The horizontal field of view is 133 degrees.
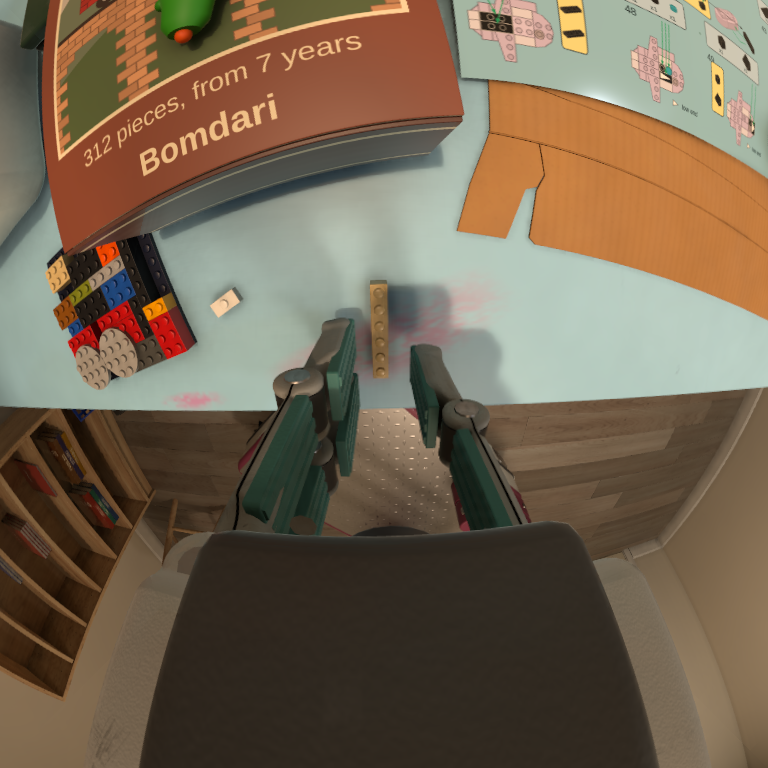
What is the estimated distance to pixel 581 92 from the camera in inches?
3.71

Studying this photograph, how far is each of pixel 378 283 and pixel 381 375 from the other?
0.045 metres

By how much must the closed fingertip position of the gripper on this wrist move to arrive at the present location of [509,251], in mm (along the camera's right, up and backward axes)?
(60, 64, -10)

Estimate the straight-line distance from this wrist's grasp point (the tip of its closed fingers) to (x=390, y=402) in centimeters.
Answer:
5.4

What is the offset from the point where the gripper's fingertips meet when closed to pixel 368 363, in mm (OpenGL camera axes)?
(-8, 11, -39)

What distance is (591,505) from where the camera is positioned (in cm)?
143.6

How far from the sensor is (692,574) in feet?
4.353

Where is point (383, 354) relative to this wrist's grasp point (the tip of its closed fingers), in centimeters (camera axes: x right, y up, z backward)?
(0.0, 1.4, -2.5)

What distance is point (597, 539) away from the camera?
164.5 cm

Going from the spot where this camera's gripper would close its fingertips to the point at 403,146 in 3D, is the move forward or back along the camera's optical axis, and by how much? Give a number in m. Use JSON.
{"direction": "back", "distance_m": 0.039}

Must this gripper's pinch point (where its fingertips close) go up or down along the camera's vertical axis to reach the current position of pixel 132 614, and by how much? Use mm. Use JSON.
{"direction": "down", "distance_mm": 33}

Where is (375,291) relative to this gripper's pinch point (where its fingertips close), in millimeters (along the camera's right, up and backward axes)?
(-4, 41, -9)

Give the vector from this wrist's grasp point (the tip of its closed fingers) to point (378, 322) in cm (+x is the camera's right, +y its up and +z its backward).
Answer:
(-0.3, 2.8, -1.7)

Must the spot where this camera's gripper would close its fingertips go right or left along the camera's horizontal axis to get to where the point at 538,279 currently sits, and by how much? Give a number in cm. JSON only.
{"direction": "right", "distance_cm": 7.8}

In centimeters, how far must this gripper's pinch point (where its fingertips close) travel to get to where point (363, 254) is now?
6.1

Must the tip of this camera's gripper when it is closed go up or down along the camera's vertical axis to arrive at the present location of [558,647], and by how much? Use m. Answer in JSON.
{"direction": "down", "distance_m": 0.016}

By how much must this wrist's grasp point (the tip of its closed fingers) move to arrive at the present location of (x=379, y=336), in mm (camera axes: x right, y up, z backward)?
(-2, 22, -22)

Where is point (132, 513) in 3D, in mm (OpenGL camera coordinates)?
(-1194, -615, -1171)
